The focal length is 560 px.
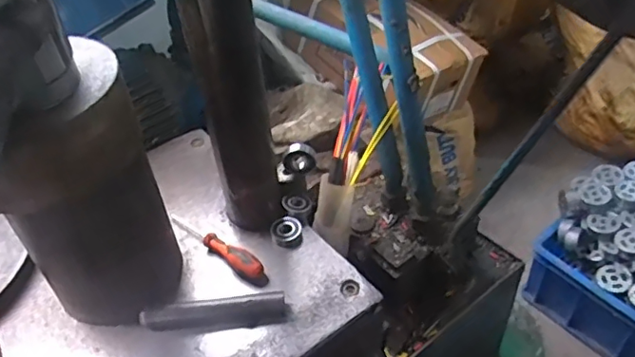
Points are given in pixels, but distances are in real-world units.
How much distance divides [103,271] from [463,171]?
2.908 ft

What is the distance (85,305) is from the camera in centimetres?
55.3

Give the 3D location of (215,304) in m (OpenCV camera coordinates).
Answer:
(-0.102, 0.125, 0.561)

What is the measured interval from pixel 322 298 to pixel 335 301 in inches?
0.53

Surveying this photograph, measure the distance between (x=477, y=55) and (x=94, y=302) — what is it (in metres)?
0.892

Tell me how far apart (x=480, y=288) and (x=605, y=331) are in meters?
0.358

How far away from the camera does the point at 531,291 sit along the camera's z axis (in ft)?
3.513

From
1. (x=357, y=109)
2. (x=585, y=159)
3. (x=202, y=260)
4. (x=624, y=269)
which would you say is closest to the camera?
(x=202, y=260)

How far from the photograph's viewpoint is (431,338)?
74.3 centimetres

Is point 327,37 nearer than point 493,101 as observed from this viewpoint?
Yes

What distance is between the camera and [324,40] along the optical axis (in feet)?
2.446

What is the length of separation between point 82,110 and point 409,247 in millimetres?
446

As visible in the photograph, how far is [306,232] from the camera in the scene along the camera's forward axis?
0.647 m

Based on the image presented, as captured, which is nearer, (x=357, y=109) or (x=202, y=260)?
(x=202, y=260)

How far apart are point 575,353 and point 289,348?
68.8 cm

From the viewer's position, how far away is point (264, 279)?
1.933 feet

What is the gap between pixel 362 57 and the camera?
64.9 centimetres

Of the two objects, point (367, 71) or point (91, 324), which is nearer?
point (91, 324)

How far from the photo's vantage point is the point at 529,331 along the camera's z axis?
1.033m

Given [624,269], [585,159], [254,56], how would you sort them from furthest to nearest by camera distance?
[585,159] > [624,269] > [254,56]

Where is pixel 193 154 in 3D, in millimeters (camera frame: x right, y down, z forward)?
(-170, -33, 773)

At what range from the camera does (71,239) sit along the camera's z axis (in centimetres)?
49.7

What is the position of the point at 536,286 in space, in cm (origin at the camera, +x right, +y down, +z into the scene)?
(41.4, 20.4, 106.6)
